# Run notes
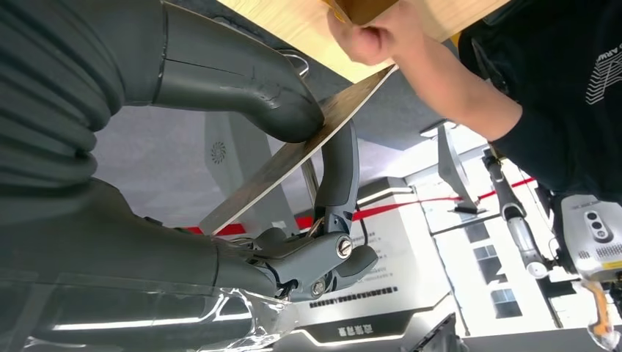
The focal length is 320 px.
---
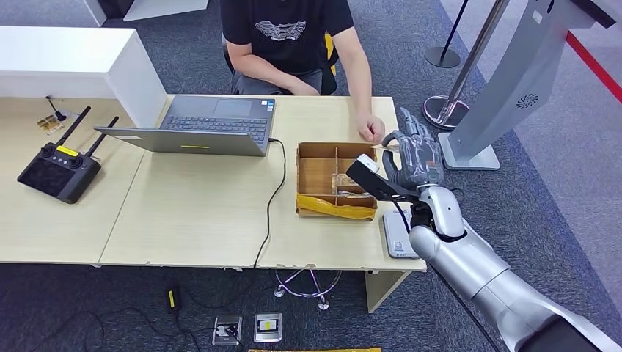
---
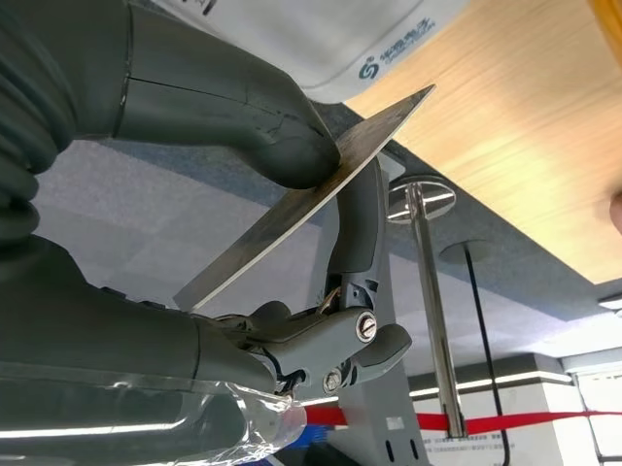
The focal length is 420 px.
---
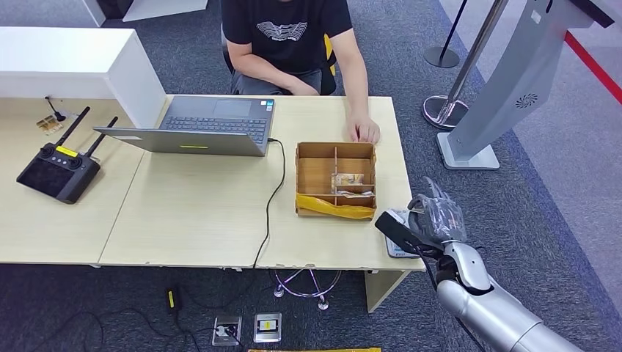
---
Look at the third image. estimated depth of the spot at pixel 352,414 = 1.1 m.
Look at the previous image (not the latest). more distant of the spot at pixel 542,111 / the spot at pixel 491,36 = The spot at pixel 542,111.
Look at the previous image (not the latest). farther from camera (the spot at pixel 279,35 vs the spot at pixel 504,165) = The spot at pixel 504,165.
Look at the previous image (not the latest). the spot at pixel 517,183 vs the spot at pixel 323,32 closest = The spot at pixel 323,32.
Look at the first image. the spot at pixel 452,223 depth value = 5.7 m.
